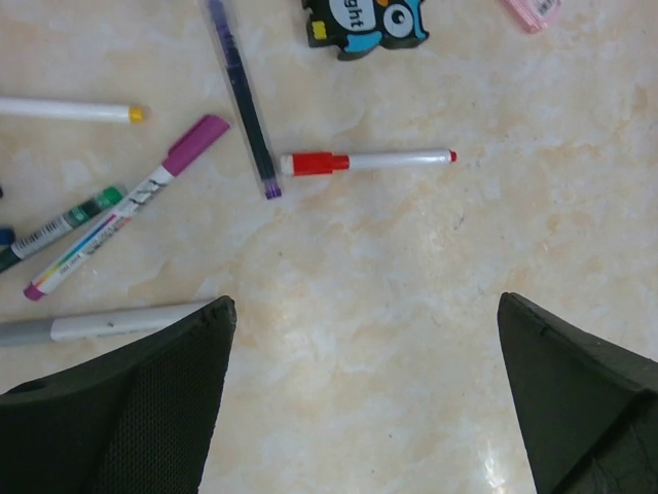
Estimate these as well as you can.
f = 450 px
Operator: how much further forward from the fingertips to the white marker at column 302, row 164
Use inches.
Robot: 4.8in or so.
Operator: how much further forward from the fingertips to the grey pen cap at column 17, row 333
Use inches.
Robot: 1.4in or so.
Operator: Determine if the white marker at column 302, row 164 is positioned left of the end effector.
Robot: yes
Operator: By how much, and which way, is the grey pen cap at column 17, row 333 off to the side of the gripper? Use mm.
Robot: I'd say 189mm to the left.
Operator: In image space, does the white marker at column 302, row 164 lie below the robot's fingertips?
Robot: No.
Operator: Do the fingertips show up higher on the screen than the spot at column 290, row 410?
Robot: Yes.
